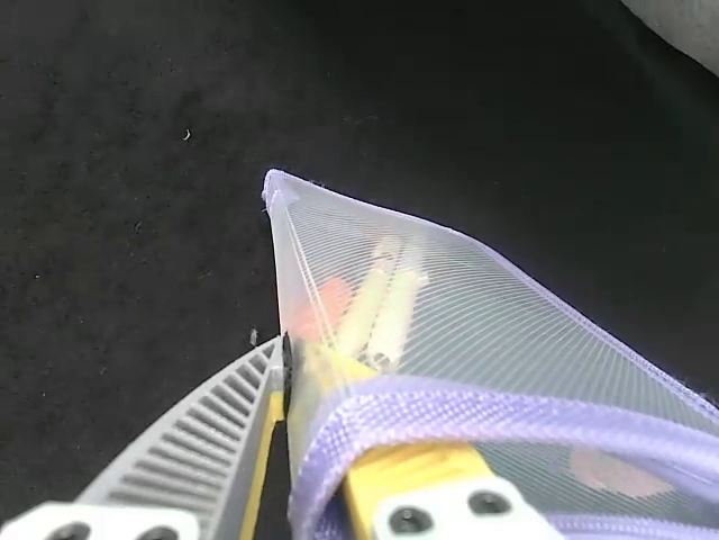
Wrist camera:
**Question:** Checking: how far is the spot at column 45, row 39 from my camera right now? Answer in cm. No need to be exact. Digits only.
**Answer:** 27

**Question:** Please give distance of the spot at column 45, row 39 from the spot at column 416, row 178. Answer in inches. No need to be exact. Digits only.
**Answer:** 8

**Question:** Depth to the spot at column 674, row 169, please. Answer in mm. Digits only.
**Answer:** 343

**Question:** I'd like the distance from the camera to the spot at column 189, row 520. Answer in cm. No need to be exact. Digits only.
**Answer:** 7

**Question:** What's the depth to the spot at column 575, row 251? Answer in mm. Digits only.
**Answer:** 318

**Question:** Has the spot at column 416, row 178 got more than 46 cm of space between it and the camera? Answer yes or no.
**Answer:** no

